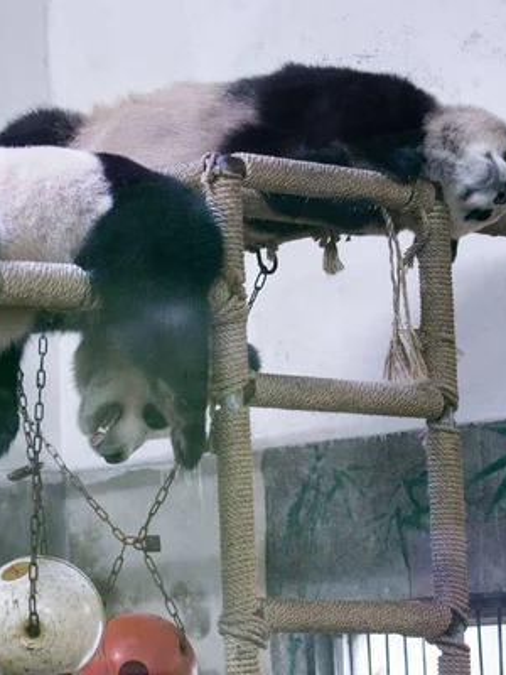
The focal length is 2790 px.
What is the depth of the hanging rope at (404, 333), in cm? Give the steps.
Edge pixels: (388, 211), (387, 381)
True span ≈ 34.4 cm
Apparent span = √((388 - 387)² + (381 - 211)²) = 170 px
Depth = focal length × true span / apparent span = 2790 × 34.4 / 170 = 564.6 cm
